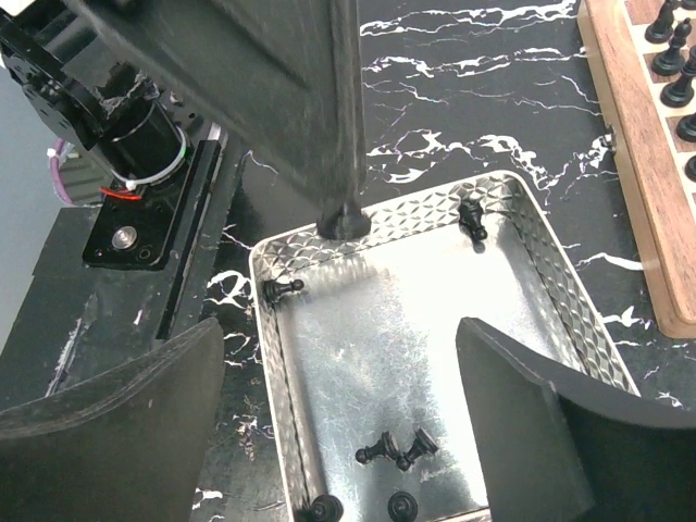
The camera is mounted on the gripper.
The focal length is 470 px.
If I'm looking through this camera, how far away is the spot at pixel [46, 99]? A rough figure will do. 282 millimetres
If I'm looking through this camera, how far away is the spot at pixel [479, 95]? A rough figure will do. 379 millimetres
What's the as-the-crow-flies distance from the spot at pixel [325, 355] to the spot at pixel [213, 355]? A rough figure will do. 164 millimetres
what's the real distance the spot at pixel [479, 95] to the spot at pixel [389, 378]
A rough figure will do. 240 millimetres
